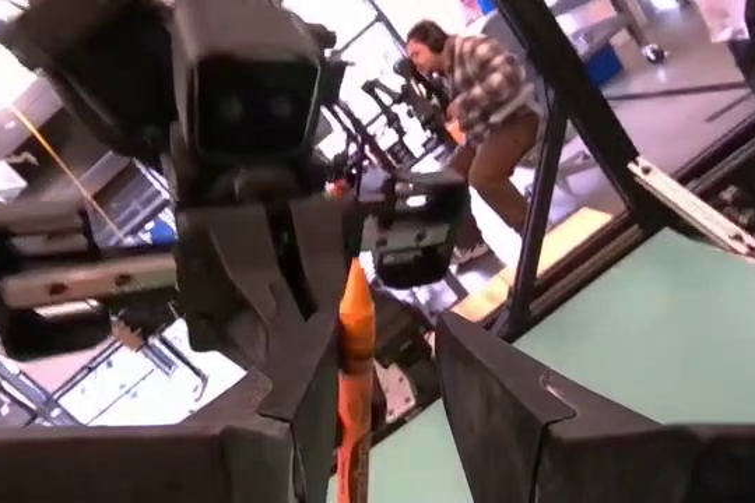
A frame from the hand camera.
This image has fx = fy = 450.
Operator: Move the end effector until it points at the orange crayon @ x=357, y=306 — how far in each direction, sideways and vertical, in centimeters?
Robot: left by 0.8 centimetres; up by 0.8 centimetres
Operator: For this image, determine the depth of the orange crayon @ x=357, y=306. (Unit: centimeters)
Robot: about 10.5 centimetres
